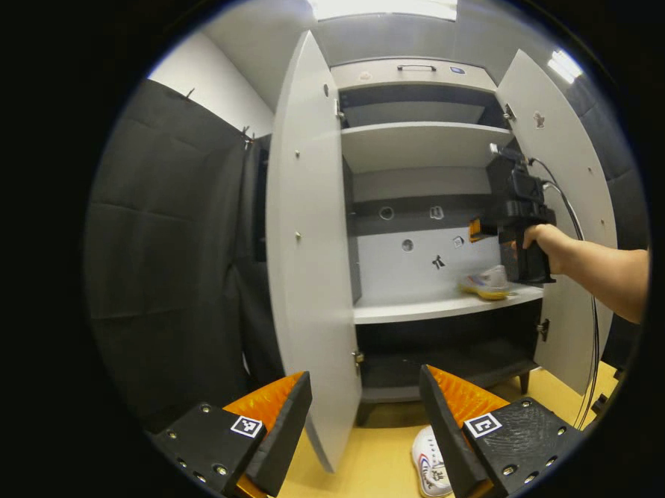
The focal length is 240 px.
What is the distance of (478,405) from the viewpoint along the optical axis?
70 millimetres

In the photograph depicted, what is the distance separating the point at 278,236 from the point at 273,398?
6.44 inches

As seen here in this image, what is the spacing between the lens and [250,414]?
0.262 ft

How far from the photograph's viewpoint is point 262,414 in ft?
0.266

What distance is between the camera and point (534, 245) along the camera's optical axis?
23.2 centimetres

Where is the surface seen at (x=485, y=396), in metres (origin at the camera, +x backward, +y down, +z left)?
(-0.074, 0.080, -0.070)

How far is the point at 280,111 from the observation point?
0.242m

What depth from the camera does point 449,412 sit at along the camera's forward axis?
2.74 inches

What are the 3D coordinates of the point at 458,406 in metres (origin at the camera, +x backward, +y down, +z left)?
(-0.074, 0.082, -0.055)

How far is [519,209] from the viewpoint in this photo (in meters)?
0.236

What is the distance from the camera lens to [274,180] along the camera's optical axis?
0.757 ft

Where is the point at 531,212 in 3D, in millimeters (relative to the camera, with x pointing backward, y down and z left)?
(-230, -59, -259)

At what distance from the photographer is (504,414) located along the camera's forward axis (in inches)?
2.02
